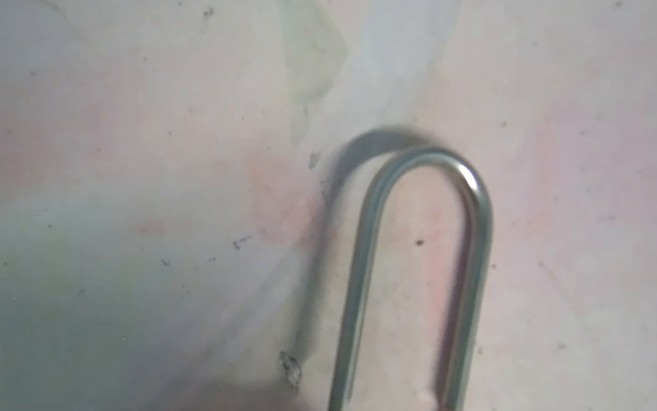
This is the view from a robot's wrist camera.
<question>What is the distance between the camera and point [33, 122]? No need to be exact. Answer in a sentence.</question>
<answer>The distance between the lens and point [33, 122] is 3 inches.</answer>
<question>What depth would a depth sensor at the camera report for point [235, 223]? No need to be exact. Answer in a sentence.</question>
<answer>The depth at point [235, 223] is 4 inches.</answer>
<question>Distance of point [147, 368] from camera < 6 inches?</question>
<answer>yes</answer>
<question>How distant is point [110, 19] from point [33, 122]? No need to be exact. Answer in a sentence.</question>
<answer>The real-world distance between point [33, 122] and point [110, 19] is approximately 1 inch.</answer>
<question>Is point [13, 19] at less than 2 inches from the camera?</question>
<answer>no</answer>
